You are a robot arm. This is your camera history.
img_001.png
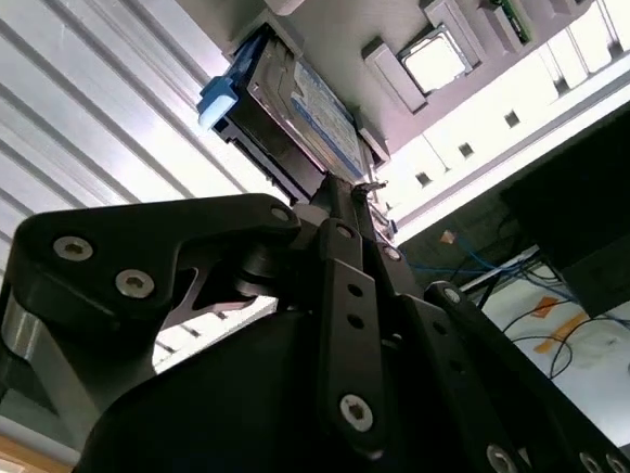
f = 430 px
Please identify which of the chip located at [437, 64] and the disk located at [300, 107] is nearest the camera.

the disk

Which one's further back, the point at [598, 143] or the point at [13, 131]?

the point at [598, 143]

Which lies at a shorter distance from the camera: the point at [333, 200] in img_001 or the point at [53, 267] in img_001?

the point at [53, 267] in img_001

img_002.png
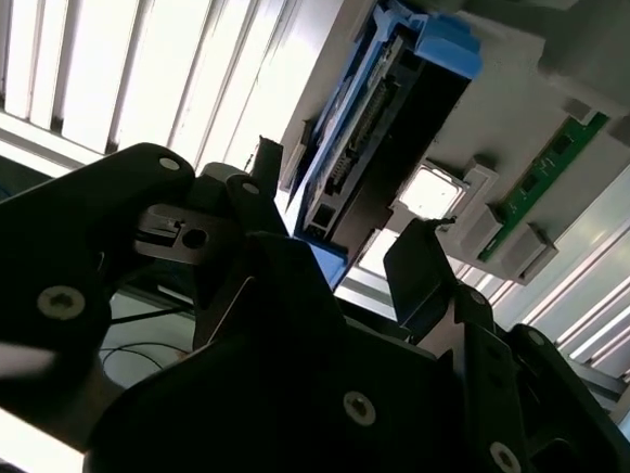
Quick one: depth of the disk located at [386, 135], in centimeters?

12.6 centimetres

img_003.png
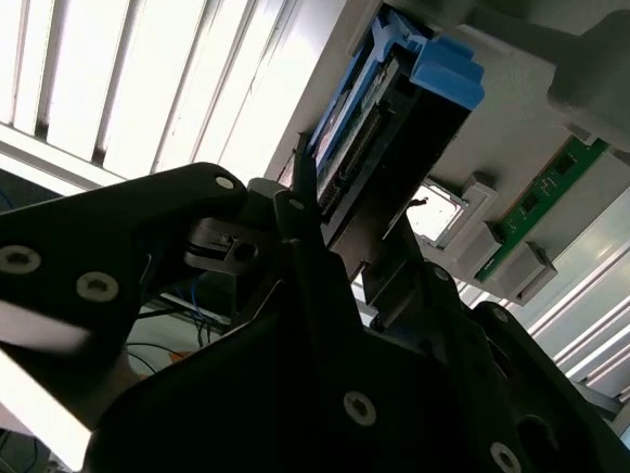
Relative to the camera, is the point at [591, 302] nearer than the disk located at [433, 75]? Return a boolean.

false

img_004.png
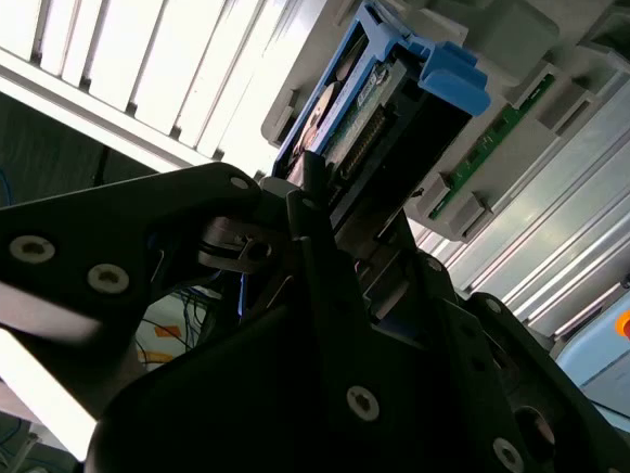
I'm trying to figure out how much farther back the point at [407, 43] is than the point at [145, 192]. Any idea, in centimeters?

4.3 centimetres

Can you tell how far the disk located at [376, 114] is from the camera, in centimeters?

13.0 centimetres

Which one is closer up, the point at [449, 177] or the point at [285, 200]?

the point at [285, 200]

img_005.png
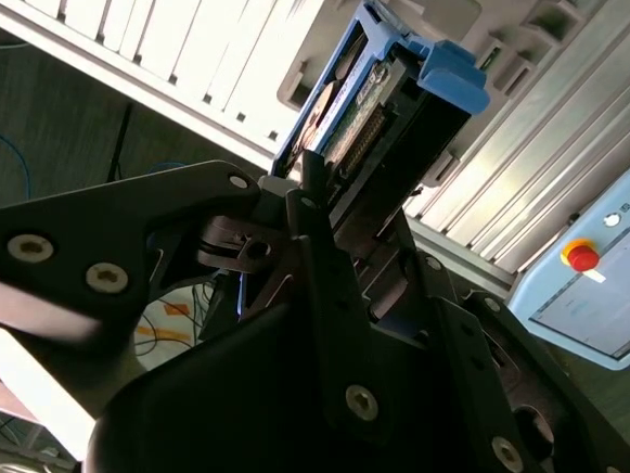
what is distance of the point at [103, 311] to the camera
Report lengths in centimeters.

6.8 centimetres

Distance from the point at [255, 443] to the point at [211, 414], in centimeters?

0.7 centimetres

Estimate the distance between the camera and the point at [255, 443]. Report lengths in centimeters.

6.2 centimetres

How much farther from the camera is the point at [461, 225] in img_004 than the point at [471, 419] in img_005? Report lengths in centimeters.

28.7 centimetres

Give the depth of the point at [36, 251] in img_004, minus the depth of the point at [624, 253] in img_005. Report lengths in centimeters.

-42.2 centimetres

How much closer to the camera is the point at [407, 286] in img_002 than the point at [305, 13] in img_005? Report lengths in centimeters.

26.4 centimetres

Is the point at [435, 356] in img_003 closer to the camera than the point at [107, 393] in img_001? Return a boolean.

false

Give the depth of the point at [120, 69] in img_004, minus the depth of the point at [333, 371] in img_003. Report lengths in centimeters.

26.5 centimetres

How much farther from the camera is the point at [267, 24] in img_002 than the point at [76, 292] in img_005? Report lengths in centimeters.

18.4 centimetres

